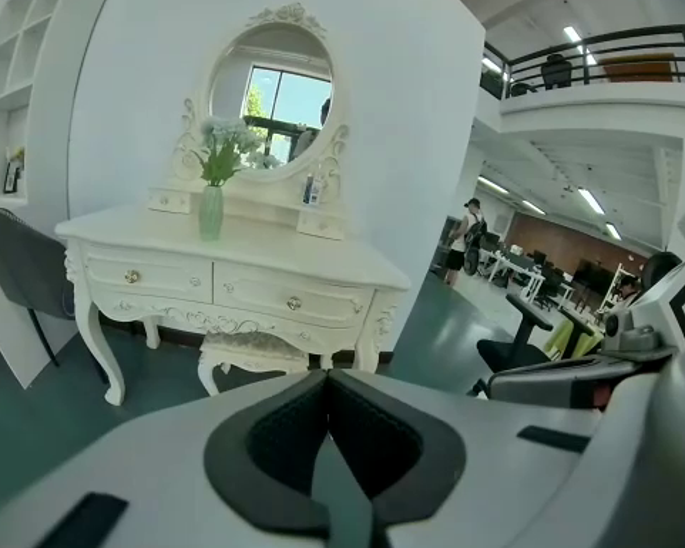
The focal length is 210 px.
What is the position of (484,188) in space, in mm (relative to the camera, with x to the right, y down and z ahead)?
(3633, -2116, 4771)

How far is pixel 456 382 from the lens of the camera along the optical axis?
1.34m

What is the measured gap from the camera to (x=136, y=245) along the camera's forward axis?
35.4 cm

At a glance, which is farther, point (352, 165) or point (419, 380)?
point (419, 380)

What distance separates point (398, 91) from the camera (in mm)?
701

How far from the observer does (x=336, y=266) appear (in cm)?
52.5

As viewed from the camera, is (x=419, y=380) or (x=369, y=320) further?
(x=419, y=380)

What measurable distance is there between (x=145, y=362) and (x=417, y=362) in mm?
1657

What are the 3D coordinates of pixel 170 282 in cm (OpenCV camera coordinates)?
(-41.4, 2.3, 42.6)

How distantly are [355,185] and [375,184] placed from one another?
88mm

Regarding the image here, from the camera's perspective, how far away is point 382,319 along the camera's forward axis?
596mm

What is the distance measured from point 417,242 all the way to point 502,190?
552.6cm

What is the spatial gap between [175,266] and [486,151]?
16.652 ft

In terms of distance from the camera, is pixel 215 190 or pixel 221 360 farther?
pixel 221 360

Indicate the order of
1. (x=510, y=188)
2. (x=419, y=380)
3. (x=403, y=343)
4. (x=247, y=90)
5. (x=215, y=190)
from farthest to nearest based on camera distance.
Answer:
(x=510, y=188)
(x=403, y=343)
(x=419, y=380)
(x=247, y=90)
(x=215, y=190)

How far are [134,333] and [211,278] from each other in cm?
99.3

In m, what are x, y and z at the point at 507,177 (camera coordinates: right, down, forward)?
(4.052, -2.293, 4.332)

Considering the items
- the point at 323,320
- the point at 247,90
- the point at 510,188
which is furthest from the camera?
the point at 510,188

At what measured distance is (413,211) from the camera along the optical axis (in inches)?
37.28

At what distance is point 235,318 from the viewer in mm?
504

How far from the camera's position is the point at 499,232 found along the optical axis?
5.39 m

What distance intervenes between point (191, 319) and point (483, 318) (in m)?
3.10

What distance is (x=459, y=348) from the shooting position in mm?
1768
